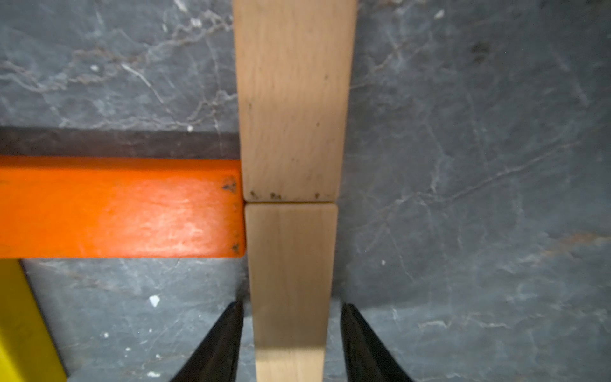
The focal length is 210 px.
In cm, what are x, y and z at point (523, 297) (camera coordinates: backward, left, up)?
(-10.3, -11.1, -4.8)

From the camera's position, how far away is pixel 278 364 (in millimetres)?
90

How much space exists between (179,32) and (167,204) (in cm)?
4.7

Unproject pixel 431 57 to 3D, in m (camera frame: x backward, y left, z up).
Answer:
(-0.067, -0.043, 0.039)

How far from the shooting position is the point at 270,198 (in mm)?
66

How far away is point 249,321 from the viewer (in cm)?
10.1

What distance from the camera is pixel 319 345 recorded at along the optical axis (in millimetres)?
87

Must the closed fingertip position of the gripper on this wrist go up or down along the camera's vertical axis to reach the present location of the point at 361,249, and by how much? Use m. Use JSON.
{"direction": "up", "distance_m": 0.028}

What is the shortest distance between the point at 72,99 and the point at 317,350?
0.393ft

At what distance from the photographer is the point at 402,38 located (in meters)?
0.065

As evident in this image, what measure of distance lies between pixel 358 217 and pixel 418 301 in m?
0.054

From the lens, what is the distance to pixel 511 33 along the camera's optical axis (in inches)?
2.60

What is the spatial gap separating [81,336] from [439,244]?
0.167m

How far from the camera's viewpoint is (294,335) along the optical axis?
0.084 m

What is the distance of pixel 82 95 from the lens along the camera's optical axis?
0.067m

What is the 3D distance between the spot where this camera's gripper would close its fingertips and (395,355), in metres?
0.065

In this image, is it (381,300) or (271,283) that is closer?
(271,283)

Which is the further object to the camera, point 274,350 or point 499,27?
point 274,350

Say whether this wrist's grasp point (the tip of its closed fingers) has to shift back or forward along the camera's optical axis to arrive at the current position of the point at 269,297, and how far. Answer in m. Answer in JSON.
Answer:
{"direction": "back", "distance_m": 0.017}

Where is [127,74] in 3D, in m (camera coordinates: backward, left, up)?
(-0.065, 0.051, 0.033)

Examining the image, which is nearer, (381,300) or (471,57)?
(471,57)

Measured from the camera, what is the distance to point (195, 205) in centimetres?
6.6

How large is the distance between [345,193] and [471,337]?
106mm

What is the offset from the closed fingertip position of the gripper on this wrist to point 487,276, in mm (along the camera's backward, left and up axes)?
(-3, -88, 14)
